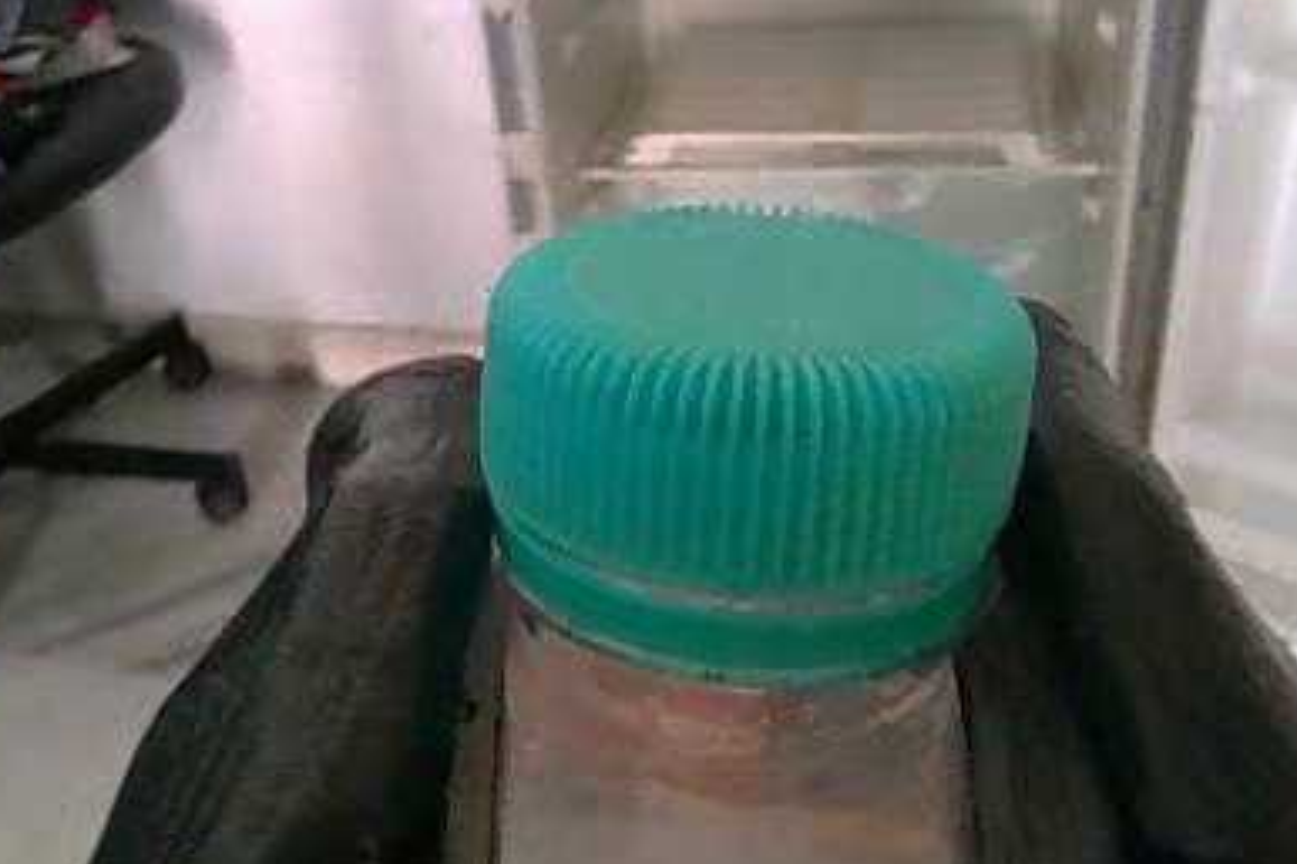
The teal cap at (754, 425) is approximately 2.8 cm in width.
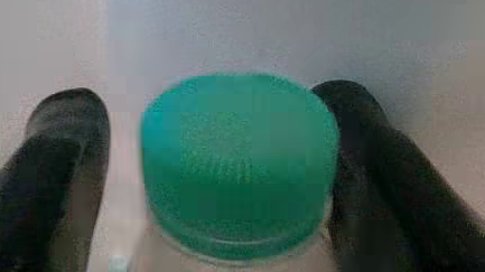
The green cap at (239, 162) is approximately 3.2 cm in width.
